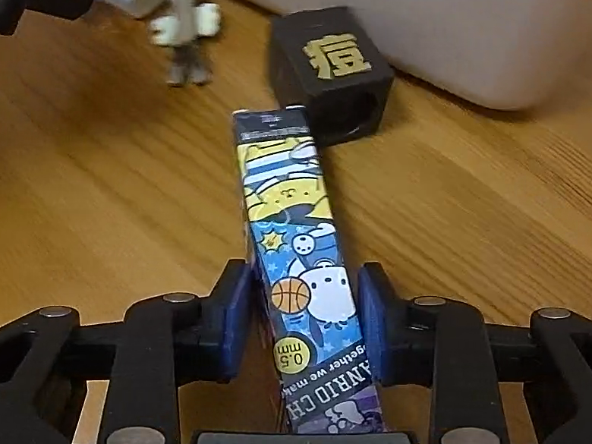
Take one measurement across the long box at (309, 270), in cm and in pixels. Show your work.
True span ≈ 2.0 cm
Endpoints: (258, 282), (342, 264)
Apparent span = √((342 − 258)² + (282 − 264)²) = 86 px
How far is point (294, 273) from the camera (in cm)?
13.0
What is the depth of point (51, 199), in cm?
17.8
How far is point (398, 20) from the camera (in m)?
0.200
